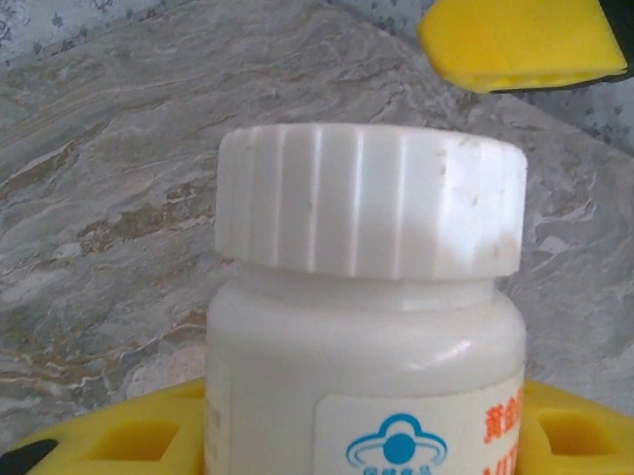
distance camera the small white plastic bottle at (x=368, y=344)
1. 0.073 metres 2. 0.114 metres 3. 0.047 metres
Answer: 3. 0.047 metres
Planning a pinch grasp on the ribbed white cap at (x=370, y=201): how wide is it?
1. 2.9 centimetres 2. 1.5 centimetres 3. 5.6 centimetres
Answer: 2. 1.5 centimetres
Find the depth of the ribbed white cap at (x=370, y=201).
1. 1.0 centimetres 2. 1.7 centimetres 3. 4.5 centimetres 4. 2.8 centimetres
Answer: 3. 4.5 centimetres
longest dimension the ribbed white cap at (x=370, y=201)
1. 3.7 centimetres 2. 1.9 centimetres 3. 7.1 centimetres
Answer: 1. 3.7 centimetres
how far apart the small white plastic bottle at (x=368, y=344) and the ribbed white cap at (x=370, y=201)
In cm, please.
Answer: 1.4 centimetres
